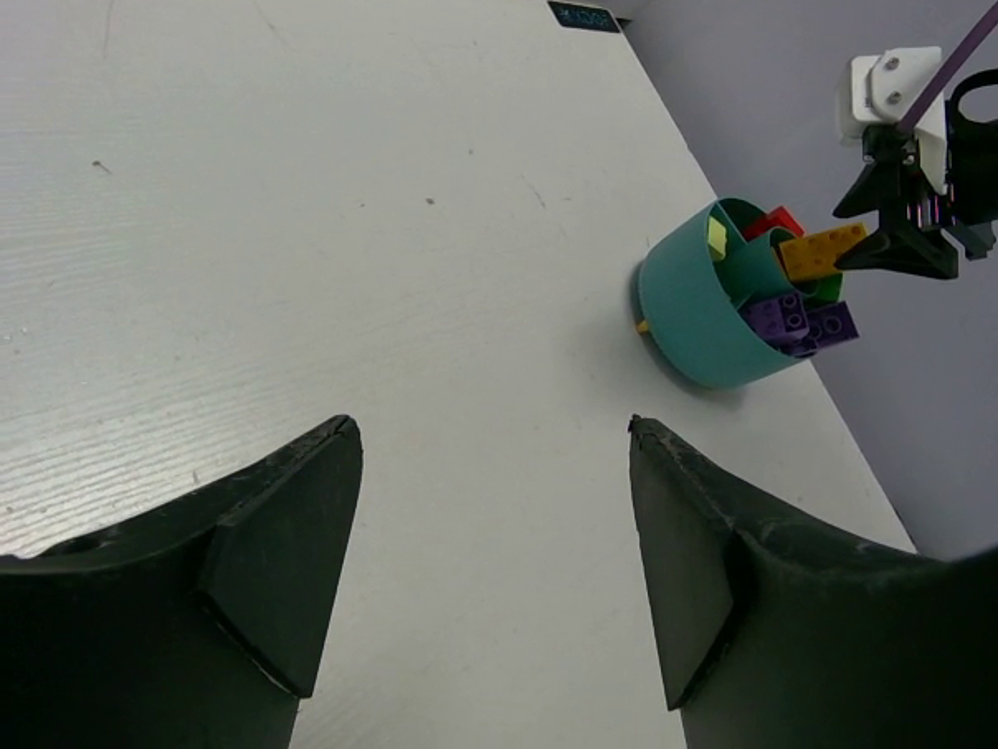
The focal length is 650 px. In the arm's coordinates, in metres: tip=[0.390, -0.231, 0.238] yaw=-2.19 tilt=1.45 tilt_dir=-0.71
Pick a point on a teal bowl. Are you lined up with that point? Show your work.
Teal bowl: at (703, 336)
Spot straight below the gripper: (240, 588)
Gap right in the image ≈ 0.280 m
Gap up in the image ≈ 0.206 m
Image right, in the arm's axes = (cos(yaw), sin(yaw)) = (cos(-2.19), sin(-2.19)) = (-0.580, -0.814)
Image up, in the arm's axes = (-sin(yaw), cos(yaw)) = (0.814, -0.580)
Move = gap right × image right + gap up × image up = 0.280 × (-0.580, -0.814) + 0.206 × (0.814, -0.580) = (0.005, -0.347) m
Target = tip + move = (0.390, -0.231) + (0.005, -0.347) = (0.395, -0.578) m
Length of the move = √(0.005² + (-0.347)²) = 0.347 m
Lined up (within 0.02 m)? 0.347 ≥ 0.02, so no
